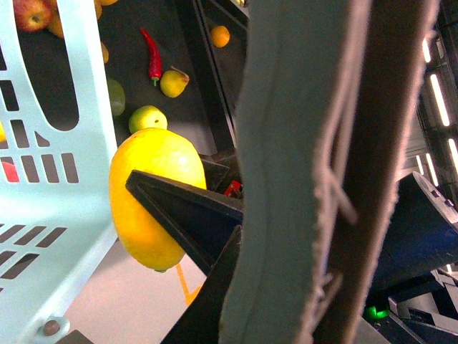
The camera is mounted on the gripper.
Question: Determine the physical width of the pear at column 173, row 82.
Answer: ~2.6 inches

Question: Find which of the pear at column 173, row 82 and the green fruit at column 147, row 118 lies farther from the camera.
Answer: the pear

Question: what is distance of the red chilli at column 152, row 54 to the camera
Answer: ~29.7 inches

